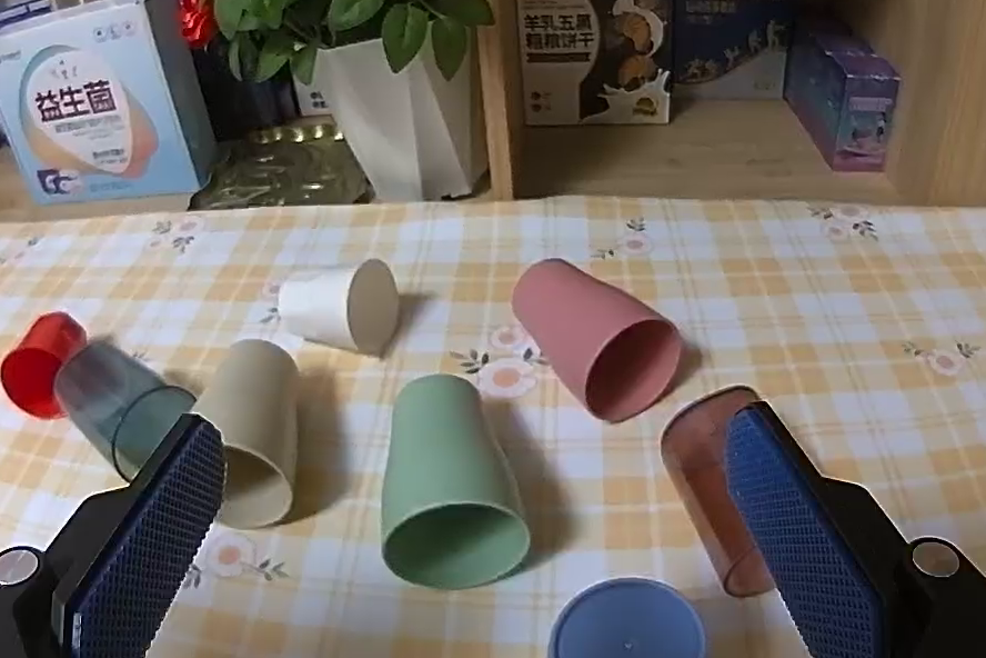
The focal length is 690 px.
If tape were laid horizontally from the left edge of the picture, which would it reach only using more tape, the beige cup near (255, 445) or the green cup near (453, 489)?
the green cup
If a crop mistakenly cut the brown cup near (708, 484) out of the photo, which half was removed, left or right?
right
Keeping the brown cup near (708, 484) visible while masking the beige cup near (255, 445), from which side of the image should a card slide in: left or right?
left
